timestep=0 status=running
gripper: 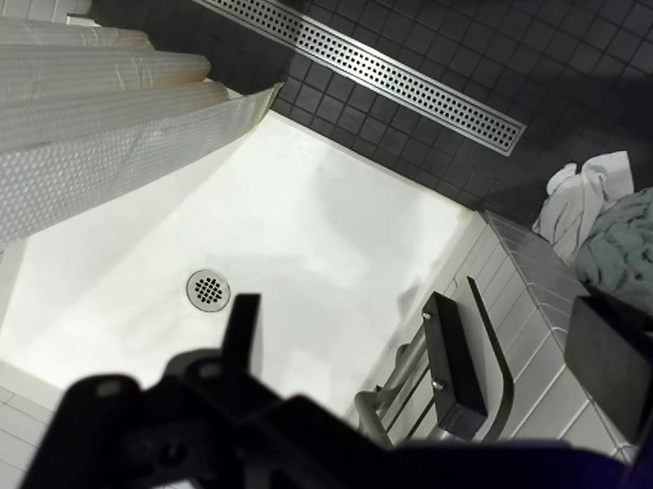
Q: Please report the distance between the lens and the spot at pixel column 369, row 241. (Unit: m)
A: 1.35 m
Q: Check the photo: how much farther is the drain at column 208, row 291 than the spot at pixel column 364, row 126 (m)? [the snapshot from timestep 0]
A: 0.21 m
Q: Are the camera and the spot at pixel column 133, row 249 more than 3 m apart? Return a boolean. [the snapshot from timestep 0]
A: false
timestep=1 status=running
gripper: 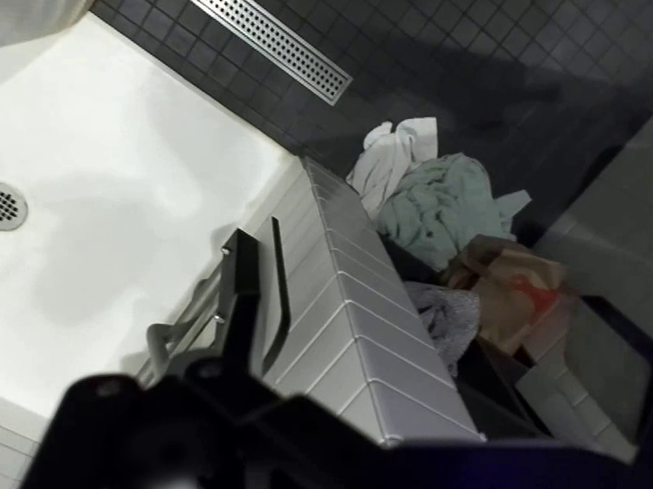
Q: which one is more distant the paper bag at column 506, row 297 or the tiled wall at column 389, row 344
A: the paper bag
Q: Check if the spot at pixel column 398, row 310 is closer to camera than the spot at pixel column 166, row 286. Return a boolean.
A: true
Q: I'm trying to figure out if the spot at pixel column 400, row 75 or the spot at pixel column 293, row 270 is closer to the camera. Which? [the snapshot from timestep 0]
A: the spot at pixel column 400, row 75
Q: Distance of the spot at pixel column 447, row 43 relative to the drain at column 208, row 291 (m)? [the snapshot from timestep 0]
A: 0.82 m
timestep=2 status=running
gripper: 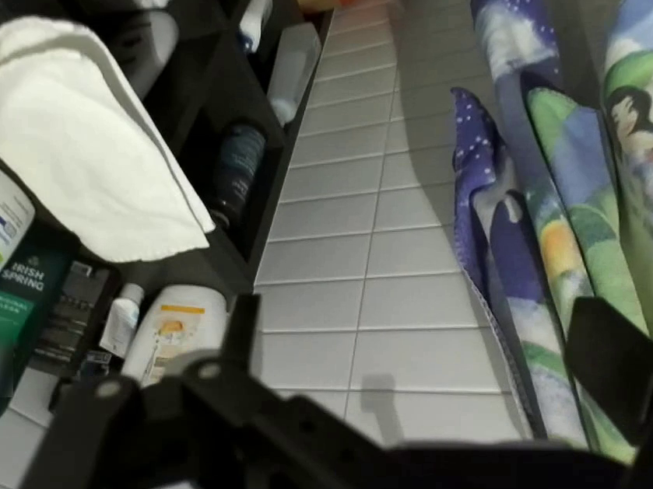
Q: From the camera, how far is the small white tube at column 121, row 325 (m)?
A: 0.69 m
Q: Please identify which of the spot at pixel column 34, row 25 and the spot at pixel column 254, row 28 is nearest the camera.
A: the spot at pixel column 34, row 25
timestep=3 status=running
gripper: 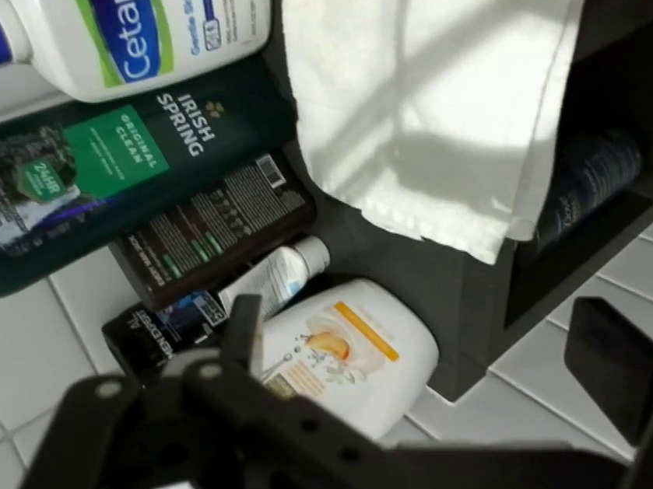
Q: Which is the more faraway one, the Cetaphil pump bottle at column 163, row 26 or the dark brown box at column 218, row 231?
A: the dark brown box
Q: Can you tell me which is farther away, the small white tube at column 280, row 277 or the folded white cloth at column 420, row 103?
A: the small white tube
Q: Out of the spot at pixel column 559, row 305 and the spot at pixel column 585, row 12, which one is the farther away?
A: the spot at pixel column 559, row 305
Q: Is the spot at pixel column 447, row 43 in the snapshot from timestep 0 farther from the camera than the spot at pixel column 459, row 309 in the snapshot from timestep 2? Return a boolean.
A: true
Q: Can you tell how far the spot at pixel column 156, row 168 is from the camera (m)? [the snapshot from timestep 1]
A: 1.29 m
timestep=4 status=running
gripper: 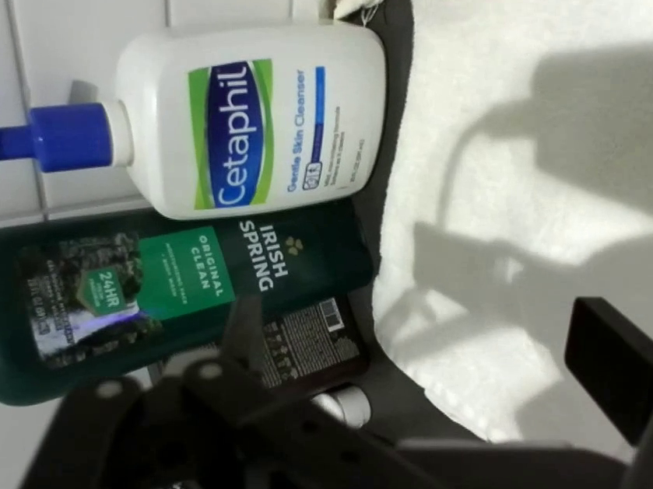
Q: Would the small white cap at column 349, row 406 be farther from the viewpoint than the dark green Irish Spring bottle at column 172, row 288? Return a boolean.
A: true
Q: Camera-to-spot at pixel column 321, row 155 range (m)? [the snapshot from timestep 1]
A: 1.28 m
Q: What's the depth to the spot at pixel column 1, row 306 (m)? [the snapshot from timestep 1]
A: 1.40 m
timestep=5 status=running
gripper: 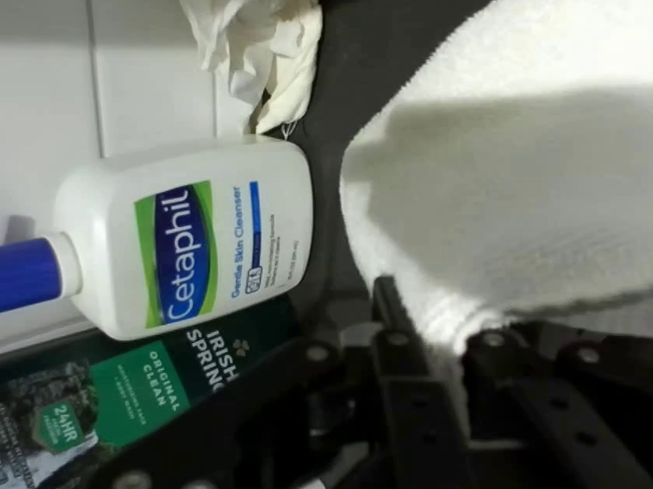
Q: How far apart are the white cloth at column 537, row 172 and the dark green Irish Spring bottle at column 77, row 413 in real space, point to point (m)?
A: 0.25 m
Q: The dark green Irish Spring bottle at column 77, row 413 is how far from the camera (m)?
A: 0.28 m
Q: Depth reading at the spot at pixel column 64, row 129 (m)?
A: 0.29 m
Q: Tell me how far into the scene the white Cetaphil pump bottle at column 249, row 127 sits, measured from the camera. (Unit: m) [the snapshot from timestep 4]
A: 0.29 m
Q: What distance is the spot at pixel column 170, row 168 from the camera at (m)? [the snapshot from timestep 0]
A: 0.86 m
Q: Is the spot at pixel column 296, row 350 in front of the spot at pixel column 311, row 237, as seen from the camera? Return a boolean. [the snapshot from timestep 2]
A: true
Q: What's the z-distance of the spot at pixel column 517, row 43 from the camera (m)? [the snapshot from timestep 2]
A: 0.60 m
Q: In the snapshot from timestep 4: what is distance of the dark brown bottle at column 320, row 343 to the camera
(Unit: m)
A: 0.38 m
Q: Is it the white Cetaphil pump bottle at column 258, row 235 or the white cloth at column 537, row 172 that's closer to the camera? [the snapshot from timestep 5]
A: the white cloth
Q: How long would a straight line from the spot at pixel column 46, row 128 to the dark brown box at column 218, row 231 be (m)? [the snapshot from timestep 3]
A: 0.12 m
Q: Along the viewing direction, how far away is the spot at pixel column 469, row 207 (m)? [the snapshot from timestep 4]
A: 0.28 m
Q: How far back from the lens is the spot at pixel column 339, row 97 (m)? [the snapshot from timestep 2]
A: 0.97 m
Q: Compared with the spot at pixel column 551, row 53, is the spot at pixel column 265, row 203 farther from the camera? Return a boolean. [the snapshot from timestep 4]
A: true
